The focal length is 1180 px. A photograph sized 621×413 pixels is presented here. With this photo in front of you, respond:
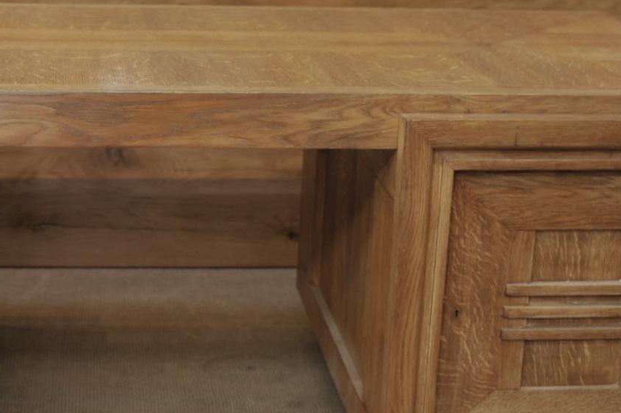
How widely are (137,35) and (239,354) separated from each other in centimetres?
70

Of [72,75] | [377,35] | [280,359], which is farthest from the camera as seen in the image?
[280,359]

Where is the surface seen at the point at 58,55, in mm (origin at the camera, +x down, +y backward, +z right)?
(-193, -1476, -320)

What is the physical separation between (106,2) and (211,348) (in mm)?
652

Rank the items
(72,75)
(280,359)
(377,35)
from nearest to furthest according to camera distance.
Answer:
(72,75)
(377,35)
(280,359)

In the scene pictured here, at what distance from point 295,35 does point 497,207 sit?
0.42m

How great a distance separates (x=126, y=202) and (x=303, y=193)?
48cm

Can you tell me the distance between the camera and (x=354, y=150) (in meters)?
1.74

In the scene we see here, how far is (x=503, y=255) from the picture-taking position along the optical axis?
1.46m

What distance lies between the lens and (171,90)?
52.2 inches

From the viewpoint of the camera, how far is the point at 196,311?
7.56ft

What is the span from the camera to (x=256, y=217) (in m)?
2.51

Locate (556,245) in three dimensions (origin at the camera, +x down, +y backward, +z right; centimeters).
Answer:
(4, -148, 29)

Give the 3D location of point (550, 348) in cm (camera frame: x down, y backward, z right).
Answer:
(17, -152, 29)

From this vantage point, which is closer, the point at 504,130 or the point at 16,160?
the point at 504,130

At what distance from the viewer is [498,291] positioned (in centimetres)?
148

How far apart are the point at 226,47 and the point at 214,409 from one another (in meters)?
0.63

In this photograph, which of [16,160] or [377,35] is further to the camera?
[16,160]

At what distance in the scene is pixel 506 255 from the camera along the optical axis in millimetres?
1464

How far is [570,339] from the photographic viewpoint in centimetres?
152

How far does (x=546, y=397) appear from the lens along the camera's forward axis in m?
1.53

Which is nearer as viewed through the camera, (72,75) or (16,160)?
(72,75)

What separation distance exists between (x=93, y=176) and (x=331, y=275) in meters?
0.58
